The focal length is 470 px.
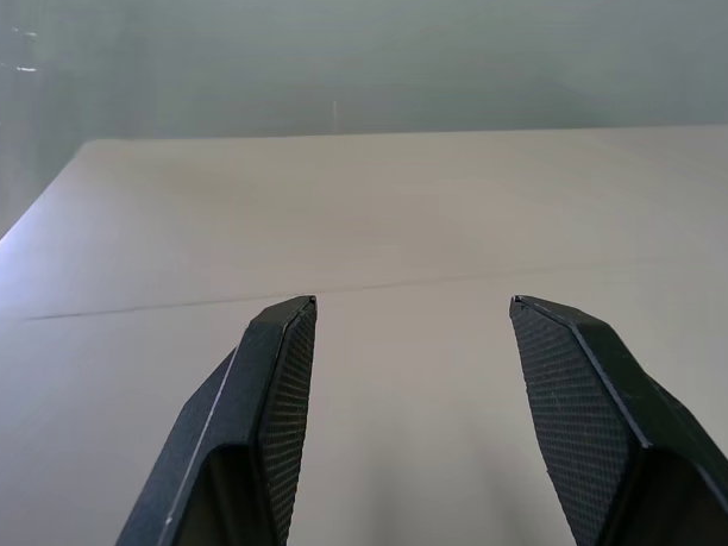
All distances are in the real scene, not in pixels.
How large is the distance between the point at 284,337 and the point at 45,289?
31.1 centimetres

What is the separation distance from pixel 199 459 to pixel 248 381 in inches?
0.48

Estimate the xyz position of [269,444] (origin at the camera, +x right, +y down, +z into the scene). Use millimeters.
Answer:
(-13, 23, 63)

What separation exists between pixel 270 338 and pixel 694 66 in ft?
3.530

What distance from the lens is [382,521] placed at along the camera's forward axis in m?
0.130

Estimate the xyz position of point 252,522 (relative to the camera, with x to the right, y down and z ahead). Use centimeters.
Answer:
(-1.5, 3.4, 6.4)

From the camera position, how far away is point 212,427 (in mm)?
61

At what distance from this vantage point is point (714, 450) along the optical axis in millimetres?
57

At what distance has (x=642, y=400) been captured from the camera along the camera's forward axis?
0.204ft

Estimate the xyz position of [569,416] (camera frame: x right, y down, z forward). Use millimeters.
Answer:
(33, 23, 75)

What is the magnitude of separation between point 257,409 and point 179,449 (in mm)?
11

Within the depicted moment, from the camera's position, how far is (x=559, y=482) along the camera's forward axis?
7.8cm

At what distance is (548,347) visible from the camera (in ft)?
0.267

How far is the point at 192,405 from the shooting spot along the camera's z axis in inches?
2.55

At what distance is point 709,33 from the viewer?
84.3 cm

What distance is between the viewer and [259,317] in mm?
81

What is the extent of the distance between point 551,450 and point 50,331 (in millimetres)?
294
